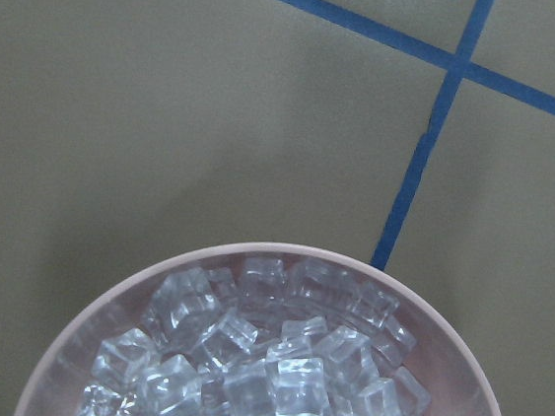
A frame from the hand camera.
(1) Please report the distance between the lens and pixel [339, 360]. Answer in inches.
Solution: 8.2 in.
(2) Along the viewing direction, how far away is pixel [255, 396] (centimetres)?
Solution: 21.5 cm.
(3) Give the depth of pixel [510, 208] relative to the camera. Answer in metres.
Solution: 0.274 m.
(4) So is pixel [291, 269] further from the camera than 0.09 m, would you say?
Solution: Yes.
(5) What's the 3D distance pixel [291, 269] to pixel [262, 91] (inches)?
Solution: 4.4 in.
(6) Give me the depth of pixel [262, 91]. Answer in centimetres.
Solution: 26.9 cm.
